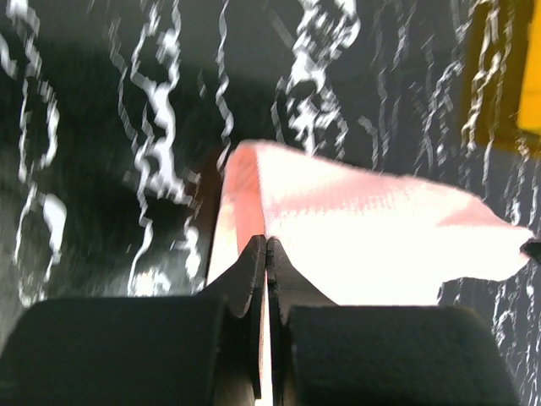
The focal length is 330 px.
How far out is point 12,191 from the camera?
5.82 inches

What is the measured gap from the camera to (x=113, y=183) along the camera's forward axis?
170mm

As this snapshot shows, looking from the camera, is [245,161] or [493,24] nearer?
[245,161]

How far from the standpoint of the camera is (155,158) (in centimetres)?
17.9

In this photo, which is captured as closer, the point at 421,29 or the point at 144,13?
the point at 144,13

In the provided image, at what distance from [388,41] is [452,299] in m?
0.279

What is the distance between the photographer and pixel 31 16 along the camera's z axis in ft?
0.473

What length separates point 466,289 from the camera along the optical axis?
14.88 inches

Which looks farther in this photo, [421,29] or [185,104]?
[421,29]

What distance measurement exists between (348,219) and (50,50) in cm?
16.4

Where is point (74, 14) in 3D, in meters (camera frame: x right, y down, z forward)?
(-0.092, -0.089, 0.152)

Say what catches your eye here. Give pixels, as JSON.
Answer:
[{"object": "pink cloth", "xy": [372, 245]}]

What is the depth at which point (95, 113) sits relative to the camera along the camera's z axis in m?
0.162

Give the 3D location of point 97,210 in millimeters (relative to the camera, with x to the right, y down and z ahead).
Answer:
(-89, 2, 167)

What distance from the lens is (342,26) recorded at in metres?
0.237

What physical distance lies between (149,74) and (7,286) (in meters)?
0.123

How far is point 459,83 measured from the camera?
12.65 inches

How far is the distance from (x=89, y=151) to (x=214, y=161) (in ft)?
0.217
